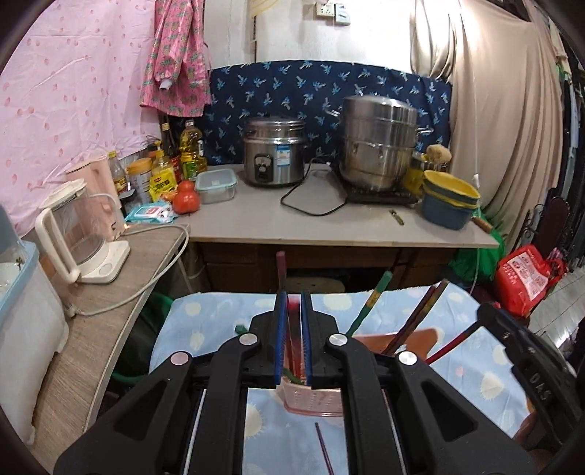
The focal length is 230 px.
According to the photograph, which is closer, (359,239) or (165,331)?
(165,331)

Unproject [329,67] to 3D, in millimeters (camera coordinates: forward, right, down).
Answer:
(781, 165, -757)

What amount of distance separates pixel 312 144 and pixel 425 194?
0.602 meters

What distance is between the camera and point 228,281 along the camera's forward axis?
0.849 metres

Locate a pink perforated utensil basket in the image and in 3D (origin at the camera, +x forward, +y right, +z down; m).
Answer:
(314, 400), at (0.210, 0.026, 0.190)

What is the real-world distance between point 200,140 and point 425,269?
1.066 m

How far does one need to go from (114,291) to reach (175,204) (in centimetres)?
37.1

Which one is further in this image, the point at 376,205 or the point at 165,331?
the point at 376,205

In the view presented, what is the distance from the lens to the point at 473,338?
1.026ft

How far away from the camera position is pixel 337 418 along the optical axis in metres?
0.249

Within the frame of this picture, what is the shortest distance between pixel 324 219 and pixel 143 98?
2.758ft

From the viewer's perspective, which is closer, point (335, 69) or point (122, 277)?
point (122, 277)

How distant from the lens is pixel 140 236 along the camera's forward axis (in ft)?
1.737

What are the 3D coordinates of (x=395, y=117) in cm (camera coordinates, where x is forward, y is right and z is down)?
(57.3, 31.8, -37.1)

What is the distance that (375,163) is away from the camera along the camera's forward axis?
26.49 inches

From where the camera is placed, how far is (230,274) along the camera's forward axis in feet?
2.706

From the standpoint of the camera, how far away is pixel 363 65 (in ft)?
2.499

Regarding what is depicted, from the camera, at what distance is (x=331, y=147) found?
105.3 centimetres
